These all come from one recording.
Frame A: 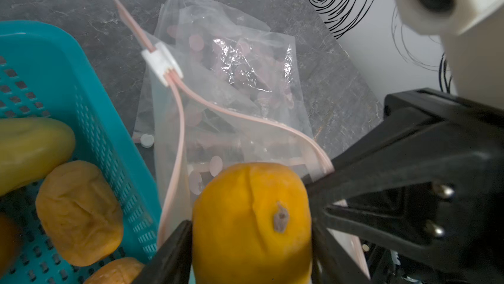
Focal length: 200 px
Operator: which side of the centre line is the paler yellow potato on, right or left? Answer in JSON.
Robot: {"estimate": "left"}
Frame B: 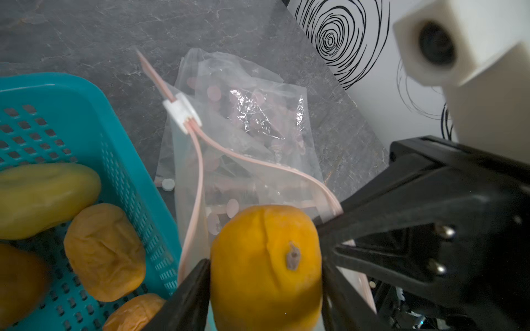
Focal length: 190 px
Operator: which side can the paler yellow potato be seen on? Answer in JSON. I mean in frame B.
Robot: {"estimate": "left"}
